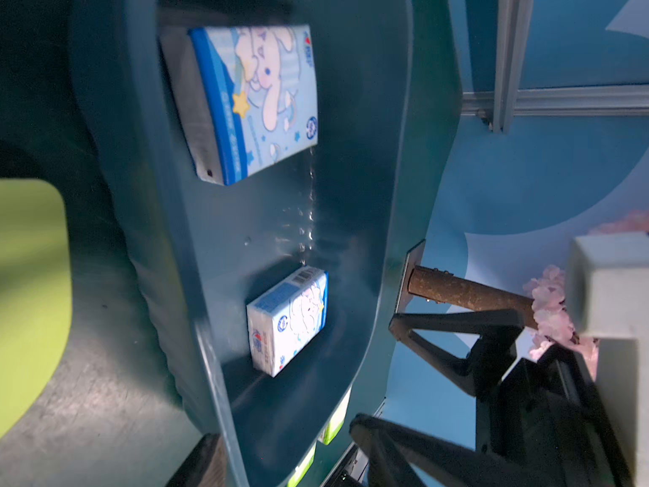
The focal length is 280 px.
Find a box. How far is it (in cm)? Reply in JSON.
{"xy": [288, 312], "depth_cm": 19.6}
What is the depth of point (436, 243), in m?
0.734
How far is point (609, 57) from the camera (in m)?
0.476
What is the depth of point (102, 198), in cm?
11.3
